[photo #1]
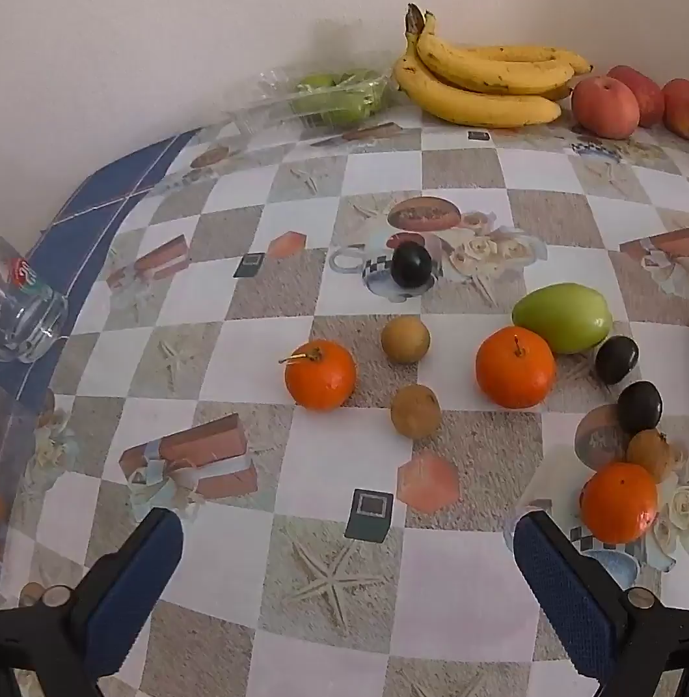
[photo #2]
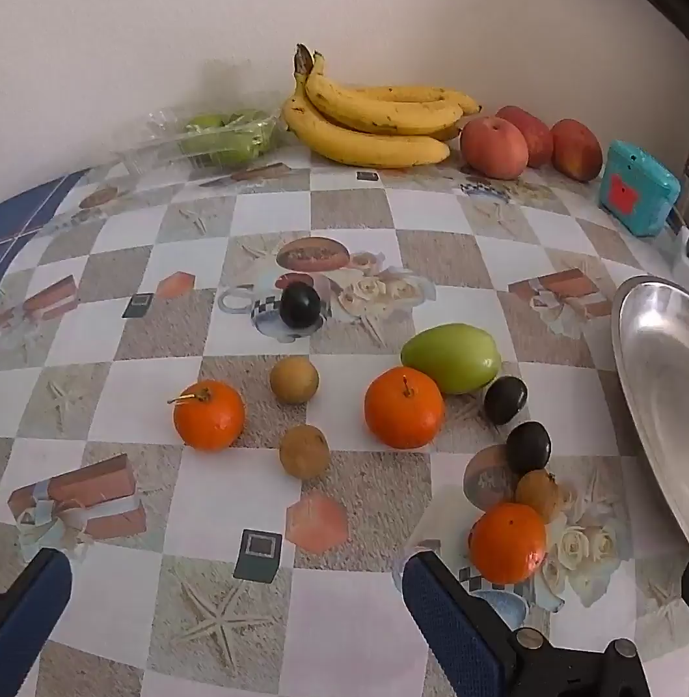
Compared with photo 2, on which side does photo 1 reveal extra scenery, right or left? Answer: Left.
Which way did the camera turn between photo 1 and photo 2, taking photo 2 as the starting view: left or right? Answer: Left.
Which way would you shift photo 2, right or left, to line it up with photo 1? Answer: Right.
